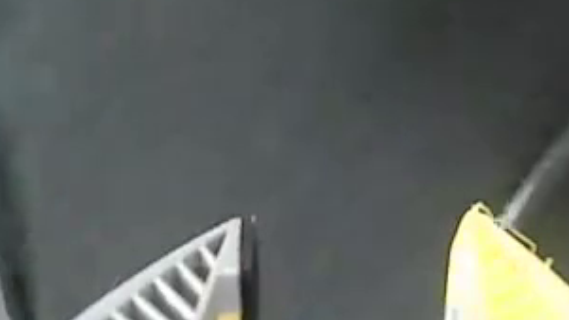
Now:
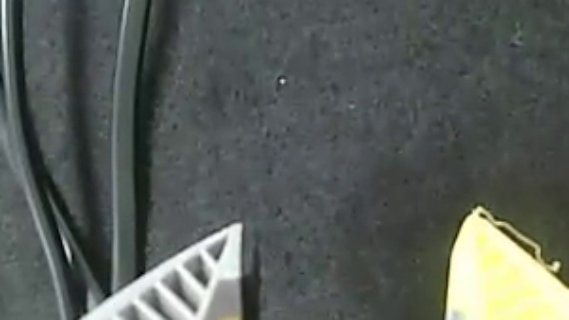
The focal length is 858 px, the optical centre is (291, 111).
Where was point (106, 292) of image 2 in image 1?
out of view
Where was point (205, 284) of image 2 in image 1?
on the gripper
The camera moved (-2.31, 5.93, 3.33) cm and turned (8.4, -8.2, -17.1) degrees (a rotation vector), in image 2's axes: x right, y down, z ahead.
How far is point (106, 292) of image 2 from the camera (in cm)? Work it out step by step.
In image 1: out of view, so can't triangulate
Estimated depth ≈ 16.4 cm
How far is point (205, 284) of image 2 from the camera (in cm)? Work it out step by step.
In image 1: it moves with the camera, so can't triangulate
Estimated depth ≈ 11.2 cm
